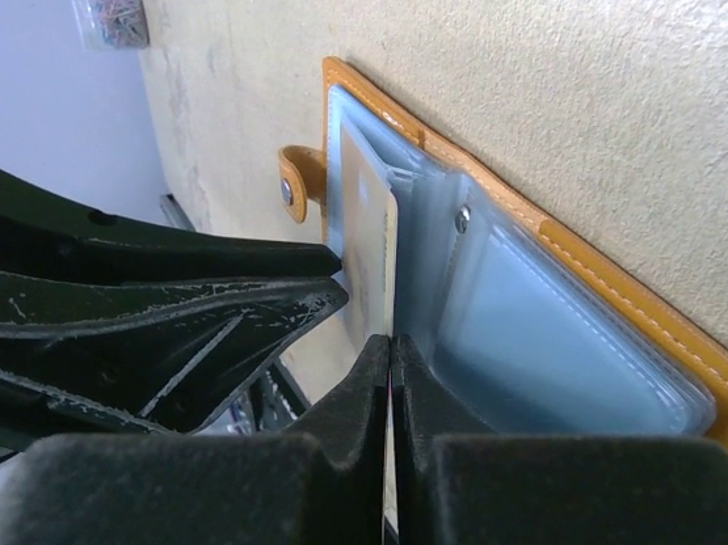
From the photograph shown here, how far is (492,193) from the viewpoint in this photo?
0.12 meters

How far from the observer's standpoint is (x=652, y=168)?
8.3cm

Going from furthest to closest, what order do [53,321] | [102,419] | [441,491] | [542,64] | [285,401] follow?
[285,401], [102,419], [53,321], [542,64], [441,491]

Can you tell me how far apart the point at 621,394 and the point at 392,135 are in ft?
0.28

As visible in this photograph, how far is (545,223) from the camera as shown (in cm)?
10.4

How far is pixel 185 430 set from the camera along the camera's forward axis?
0.19m

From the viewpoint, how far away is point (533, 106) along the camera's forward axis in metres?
0.10

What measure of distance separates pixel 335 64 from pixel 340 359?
0.429ft

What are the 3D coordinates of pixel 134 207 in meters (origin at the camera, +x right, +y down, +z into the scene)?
(-0.298, -0.084, 0.688)

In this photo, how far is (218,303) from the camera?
0.17 metres

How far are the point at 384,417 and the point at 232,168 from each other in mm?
282

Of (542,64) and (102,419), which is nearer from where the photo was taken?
(542,64)

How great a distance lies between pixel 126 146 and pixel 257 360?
0.56 metres

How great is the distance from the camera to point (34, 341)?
0.15m

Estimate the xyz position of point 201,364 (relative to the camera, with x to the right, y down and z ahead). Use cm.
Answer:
(-5.6, 3.2, 18.0)

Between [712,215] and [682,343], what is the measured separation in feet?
0.07

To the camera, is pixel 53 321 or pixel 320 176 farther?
pixel 320 176

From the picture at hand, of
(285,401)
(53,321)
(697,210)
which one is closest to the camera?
(697,210)

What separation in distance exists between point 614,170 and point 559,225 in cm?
1.6

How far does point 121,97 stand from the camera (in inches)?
24.52

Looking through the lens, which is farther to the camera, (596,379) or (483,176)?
(483,176)

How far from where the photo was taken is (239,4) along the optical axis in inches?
9.82

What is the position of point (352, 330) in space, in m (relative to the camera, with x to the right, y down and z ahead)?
(-0.004, 0.023, 0.203)
